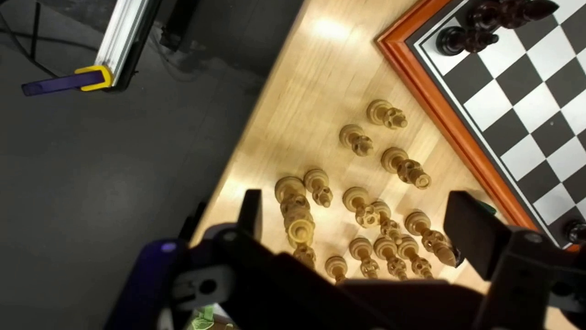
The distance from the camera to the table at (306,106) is 36.5 cm.
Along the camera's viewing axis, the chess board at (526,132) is 37.0 cm out.
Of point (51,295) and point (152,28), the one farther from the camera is point (51,295).
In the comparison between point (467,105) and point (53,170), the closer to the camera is point (467,105).
